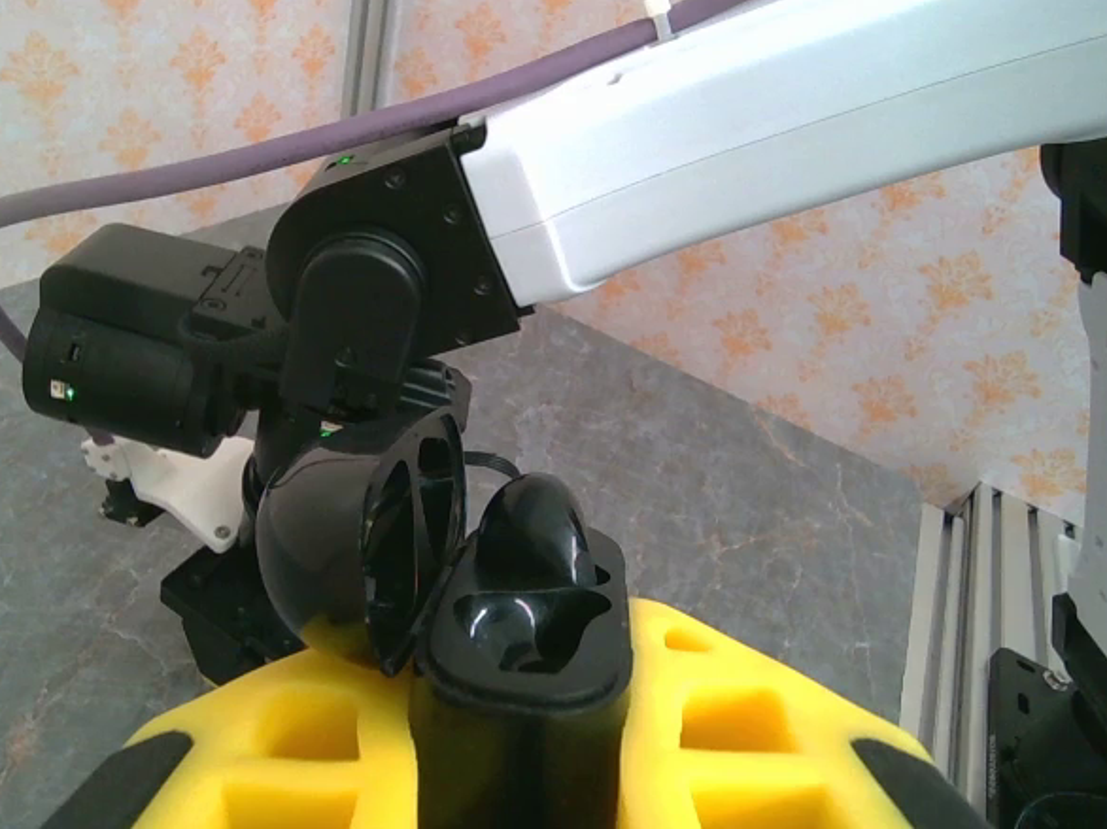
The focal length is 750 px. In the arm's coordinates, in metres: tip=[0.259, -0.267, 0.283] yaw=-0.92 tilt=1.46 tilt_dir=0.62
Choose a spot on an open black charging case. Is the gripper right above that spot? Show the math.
Open black charging case: at (518, 639)
Where the gripper would land: (516, 652)
Gap right in the picture ~ -0.004 m
Gap up in the picture ~ -0.010 m
Picture right, in the arm's axes = (cos(yaw), sin(yaw)) = (cos(-0.92), sin(-0.92)) = (0.606, -0.796)
Picture up, in the arm's axes = (-sin(yaw), cos(yaw)) = (0.796, 0.606)
Move = gap right * picture right + gap up * picture up = -0.004 * (0.606, -0.796) + (-0.010) * (0.796, 0.606) = (-0.010, -0.003) m
Goal = tip + move = (0.259, -0.267) + (-0.010, -0.003) = (0.249, -0.270) m
Distance to move = sqrt((-0.010)**2 + (-0.003)**2) = 0.010 m
Lined up (within 0.02 m)? 0.010 < 0.02, so yes
